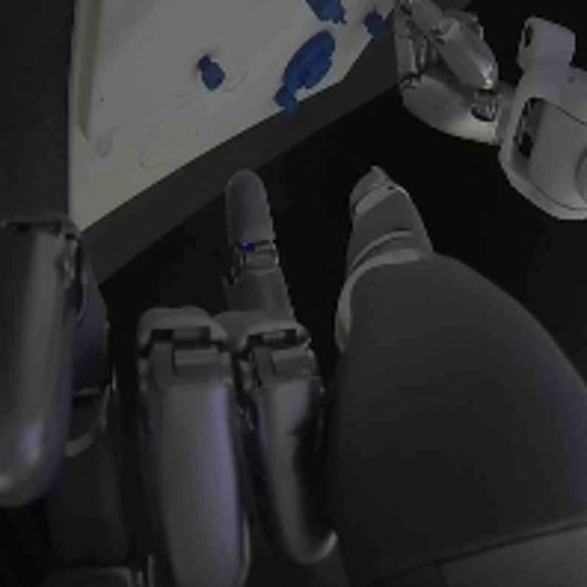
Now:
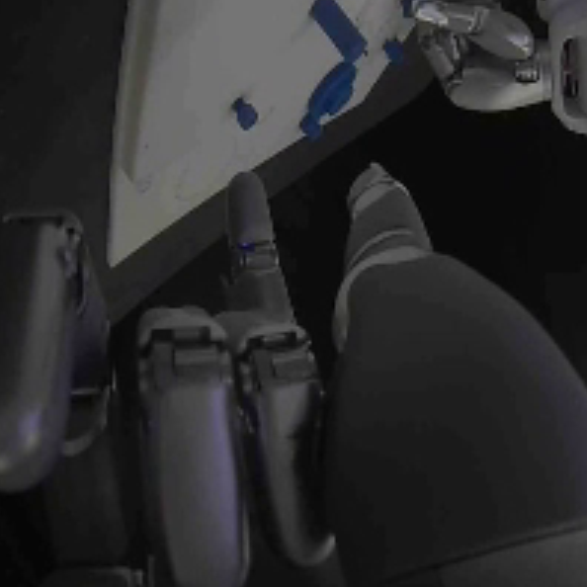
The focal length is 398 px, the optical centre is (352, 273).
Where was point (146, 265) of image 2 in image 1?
[111, 236]
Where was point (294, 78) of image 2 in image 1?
[266, 41]
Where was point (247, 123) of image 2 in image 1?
[213, 83]
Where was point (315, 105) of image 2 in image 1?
[291, 76]
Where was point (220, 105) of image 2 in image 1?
[185, 63]
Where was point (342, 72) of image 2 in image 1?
[319, 43]
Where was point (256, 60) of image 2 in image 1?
[223, 15]
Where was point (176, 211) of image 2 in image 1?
[141, 180]
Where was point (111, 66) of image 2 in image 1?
[66, 10]
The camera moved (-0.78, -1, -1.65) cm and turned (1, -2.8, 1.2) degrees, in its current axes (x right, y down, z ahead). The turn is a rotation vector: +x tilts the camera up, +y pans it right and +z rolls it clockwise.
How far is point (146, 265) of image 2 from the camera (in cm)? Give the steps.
Match in image 1: (111, 236)
Lens distortion: too large to triangulate
Depth by eye ~ 36.8 cm
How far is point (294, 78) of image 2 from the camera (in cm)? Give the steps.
Match in image 1: (266, 41)
Lens distortion: too large to triangulate
Depth by eye ~ 30.1 cm
